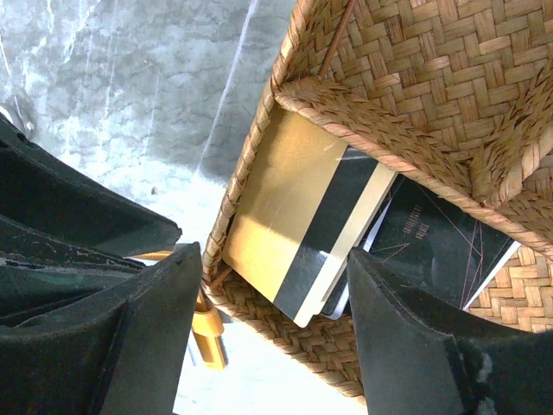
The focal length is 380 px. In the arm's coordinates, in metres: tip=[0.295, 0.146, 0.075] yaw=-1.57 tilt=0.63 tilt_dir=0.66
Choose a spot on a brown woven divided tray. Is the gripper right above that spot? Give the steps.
Brown woven divided tray: pixel (482, 91)
Where the gripper would land: (285, 239)
Error right in the image ≈ 0.067 m
Error up in the image ≈ 0.060 m
Image right, in the arm's axes = (cos(yaw), sin(yaw)) = (cos(-1.57), sin(-1.57)) = (0.001, -1.000)
Image up, in the arm's axes = (-sin(yaw), cos(yaw)) = (1.000, 0.001)
Move = error right × image right + error up × image up = 0.067 × (0.001, -1.000) + 0.060 × (1.000, 0.001) = (0.060, -0.067) m
Goal = tip + move = (0.295, 0.146) + (0.060, -0.067) = (0.355, 0.079) m
Length of the move = √(0.060² + (-0.067)²) = 0.090 m
Lined up (within 0.02 m)? 0.090 ≥ 0.02, so no
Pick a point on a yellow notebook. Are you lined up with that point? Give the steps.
Yellow notebook: pixel (316, 188)
Where the gripper would land: (285, 239)
Error right in the image ≈ 0.013 m
Error up in the image ≈ 0.025 m
Image right, in the arm's axes = (cos(yaw), sin(yaw)) = (cos(-1.57), sin(-1.57)) = (0.001, -1.000)
Image up, in the arm's axes = (-sin(yaw), cos(yaw)) = (1.000, 0.001)
Move = error right × image right + error up × image up = 0.013 × (0.001, -1.000) + 0.025 × (1.000, 0.001) = (0.025, -0.013) m
Goal = tip + move = (0.295, 0.146) + (0.025, -0.013) = (0.320, 0.133) m
Length of the move = √(0.025² + (-0.013)²) = 0.028 m
Lined up (within 0.02 m)? 0.028 ≥ 0.02, so no
